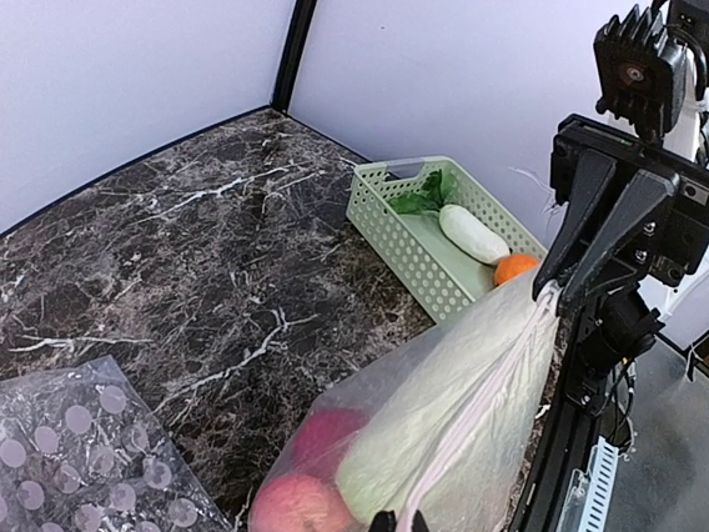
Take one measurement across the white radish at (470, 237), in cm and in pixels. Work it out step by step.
Real size ≈ 5.1 cm
Opposite edges: (461, 249), (481, 224)
Size in pixels = √((481 - 461)² + (249 - 224)²) = 32 px
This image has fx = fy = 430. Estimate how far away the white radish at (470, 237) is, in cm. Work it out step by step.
Depth = focal length × real size / size in pixels = 430 × 5.1 / 32 = 68.5 cm
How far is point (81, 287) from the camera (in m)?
0.41
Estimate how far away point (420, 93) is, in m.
0.71
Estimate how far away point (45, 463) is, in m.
0.27
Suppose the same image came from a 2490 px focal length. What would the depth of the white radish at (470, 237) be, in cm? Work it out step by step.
Depth = focal length × real size / size in pixels = 2490 × 5.1 / 32 = 396.8 cm
